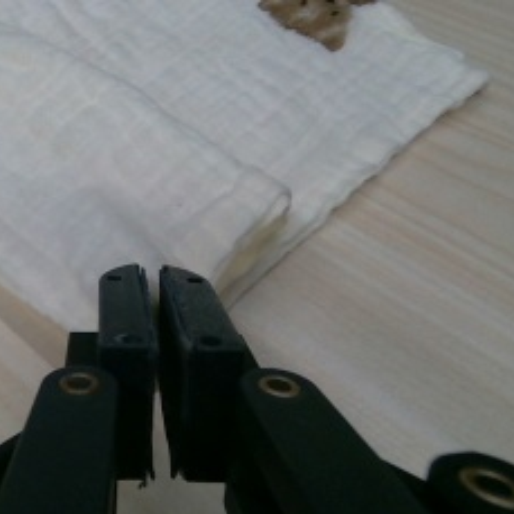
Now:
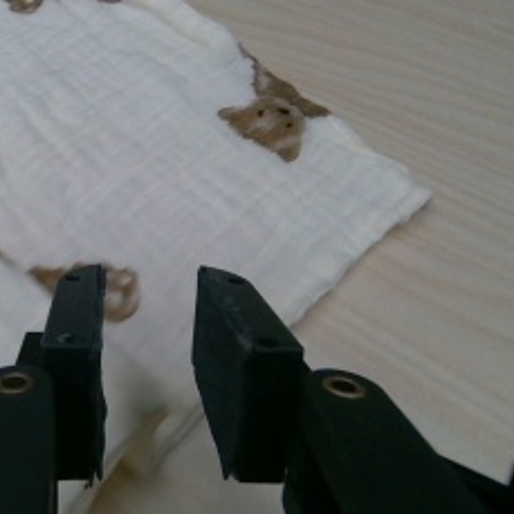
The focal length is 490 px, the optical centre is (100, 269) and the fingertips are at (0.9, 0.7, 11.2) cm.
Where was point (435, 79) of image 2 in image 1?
out of view
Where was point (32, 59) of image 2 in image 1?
out of view
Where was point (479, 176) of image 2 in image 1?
out of view
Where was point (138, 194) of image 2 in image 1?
[175, 84]
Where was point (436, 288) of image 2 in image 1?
[488, 173]
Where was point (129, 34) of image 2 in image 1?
out of view
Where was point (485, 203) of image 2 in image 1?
out of view
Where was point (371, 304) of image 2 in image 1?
[418, 189]
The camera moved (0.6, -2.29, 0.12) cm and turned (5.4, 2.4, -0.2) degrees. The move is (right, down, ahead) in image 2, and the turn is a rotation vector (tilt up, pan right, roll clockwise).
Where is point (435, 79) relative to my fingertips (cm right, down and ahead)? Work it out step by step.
Same point in image 1: out of view, so can't triangulate
Depth ≈ 22.6 cm
Right of the camera ≈ 15.7 cm
Down from the camera ≈ -8.8 cm
From the fingertips = (right, down, depth) − fingertips = (15.7, -8.8, 22.6) − (0.9, 0.7, 11.2) = (14.8, -9.5, 11.4) cm
If I closed now, would that point be between the fingertips? no
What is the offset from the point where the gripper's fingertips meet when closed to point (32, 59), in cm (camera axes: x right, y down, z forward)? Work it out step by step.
Same point in image 1: out of view, so can't triangulate
Depth ≈ 23.7 cm
Right of the camera = (x − centre x) × depth ÷ focal length = (32 − 100) × 23.7 ÷ 490 = -3.3 cm
Down from the camera = (y − centre y) × depth ÷ focal length = (59 − 269) × 23.7 ÷ 490 = -10.2 cm
From the fingertips = (right, down, depth) − fingertips = (-3.3, -10.2, 23.7) − (0.9, 0.7, 11.2) = (-4.2, -10.9, 12.5) cm
If I closed now, would that point be between the fingertips? no
